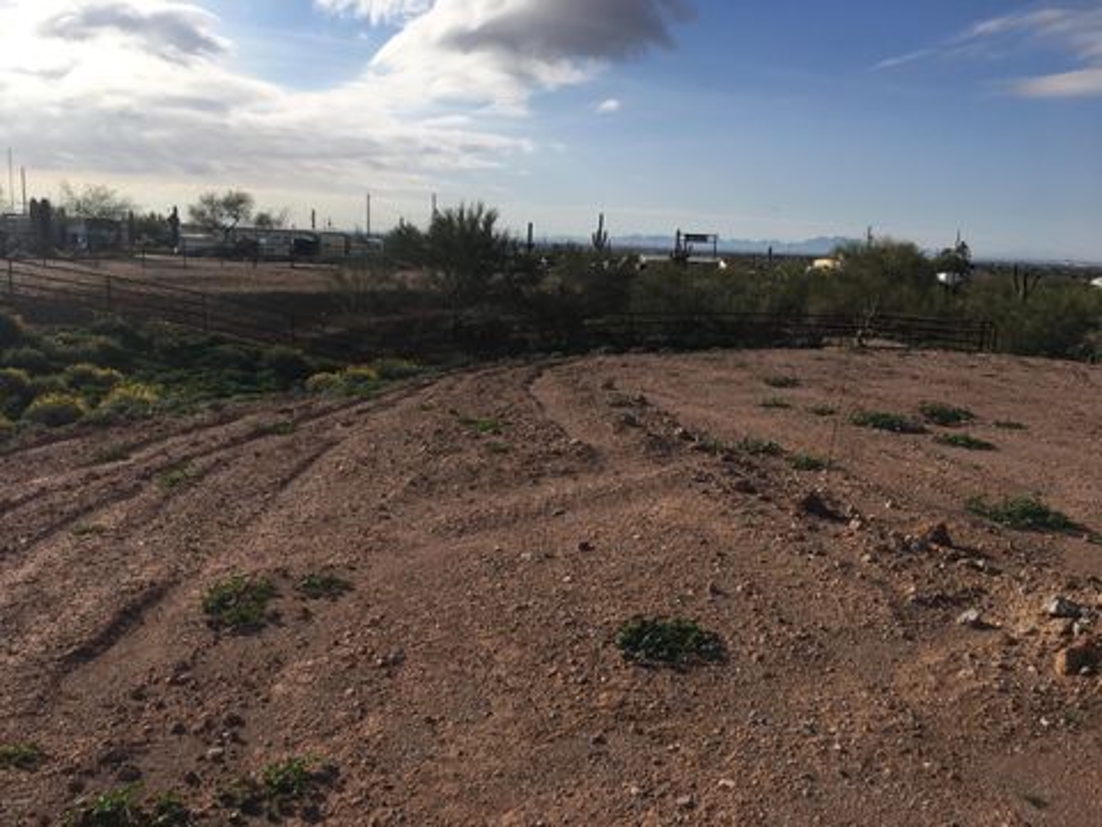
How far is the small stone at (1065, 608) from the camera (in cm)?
620.7
